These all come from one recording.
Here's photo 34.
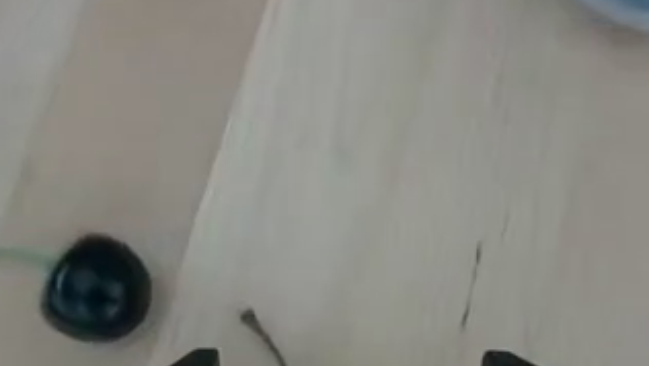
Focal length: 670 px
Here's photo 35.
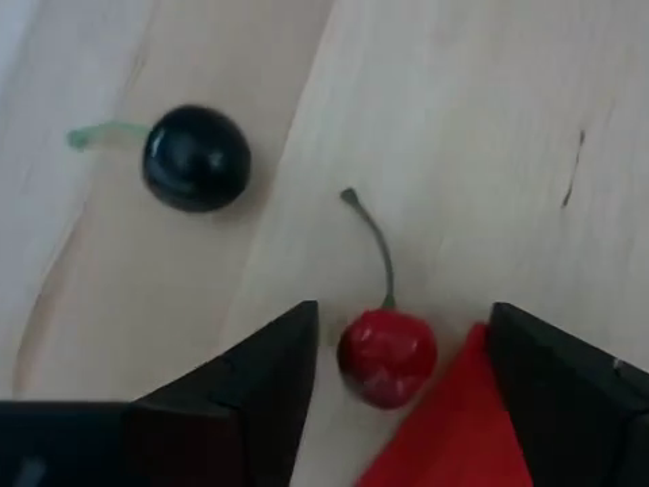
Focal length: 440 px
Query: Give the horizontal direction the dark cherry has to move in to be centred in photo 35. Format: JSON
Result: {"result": "right"}
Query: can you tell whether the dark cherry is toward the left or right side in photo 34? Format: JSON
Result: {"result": "left"}
